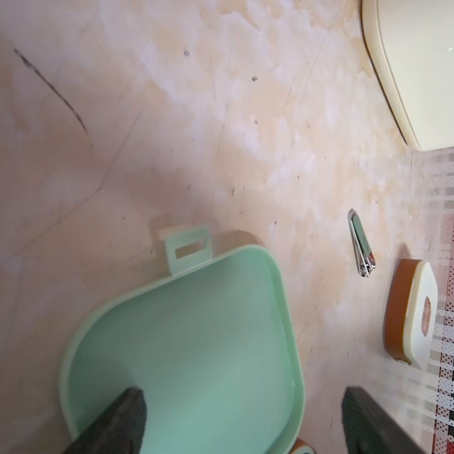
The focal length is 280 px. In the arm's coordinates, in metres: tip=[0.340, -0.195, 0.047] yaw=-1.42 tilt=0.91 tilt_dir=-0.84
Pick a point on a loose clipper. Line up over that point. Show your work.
Loose clipper: at (362, 244)
Where the gripper would land: (188, 373)
Offset right in the image ≈ 0.179 m
Offset up in the image ≈ 0.048 m
Image right, in the arm's axes = (cos(yaw), sin(yaw)) = (cos(-1.42), sin(-1.42)) = (0.150, -0.989)
Image up, in the arm's axes = (-sin(yaw), cos(yaw)) = (0.989, 0.150)
Move = offset right × image right + offset up × image up = 0.179 × (0.150, -0.989) + 0.048 × (0.989, 0.150) = (0.074, -0.170) m
Target = tip + move = (0.340, -0.195) + (0.074, -0.170) = (0.414, -0.365) m
Length of the move = √(0.074² + (-0.170)²) = 0.185 m
Lined up before moving (within 0.02 m)? 0.185 ≥ 0.02, so no
